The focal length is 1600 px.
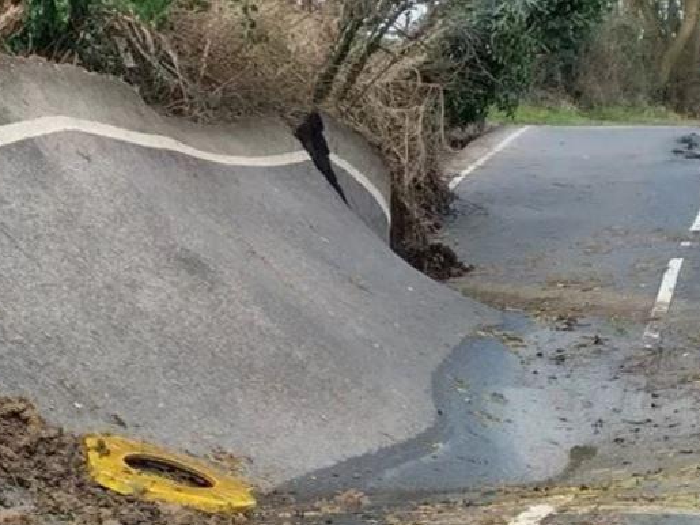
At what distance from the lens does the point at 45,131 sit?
1066cm

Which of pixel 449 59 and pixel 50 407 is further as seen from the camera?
pixel 449 59

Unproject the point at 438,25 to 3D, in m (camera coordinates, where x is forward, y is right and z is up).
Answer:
(20.38, 1.11, 3.00)

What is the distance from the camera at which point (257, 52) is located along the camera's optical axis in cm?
1575

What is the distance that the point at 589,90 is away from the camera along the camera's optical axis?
169ft

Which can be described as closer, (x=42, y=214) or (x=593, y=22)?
(x=42, y=214)

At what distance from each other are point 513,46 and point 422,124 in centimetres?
203

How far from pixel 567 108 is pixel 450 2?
1136 inches

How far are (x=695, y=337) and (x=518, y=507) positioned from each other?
6948 millimetres

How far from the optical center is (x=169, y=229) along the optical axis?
10988mm

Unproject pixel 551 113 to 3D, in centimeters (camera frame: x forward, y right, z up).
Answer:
(4504, 556, 414)

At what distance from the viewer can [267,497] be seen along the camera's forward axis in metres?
8.25

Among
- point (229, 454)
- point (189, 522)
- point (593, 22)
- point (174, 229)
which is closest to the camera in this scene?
point (189, 522)

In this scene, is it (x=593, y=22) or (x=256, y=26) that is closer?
(x=256, y=26)

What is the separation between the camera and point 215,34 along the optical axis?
48.7ft

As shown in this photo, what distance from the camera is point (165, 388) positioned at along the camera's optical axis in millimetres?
8972

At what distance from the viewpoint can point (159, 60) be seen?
542 inches

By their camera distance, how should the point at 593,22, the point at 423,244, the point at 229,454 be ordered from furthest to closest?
the point at 593,22 → the point at 423,244 → the point at 229,454

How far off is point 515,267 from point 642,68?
38006 mm

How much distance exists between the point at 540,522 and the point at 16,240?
3.67m

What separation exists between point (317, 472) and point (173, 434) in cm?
89

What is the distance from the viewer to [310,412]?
9761 millimetres

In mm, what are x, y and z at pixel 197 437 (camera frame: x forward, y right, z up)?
(8617, -820, -942)
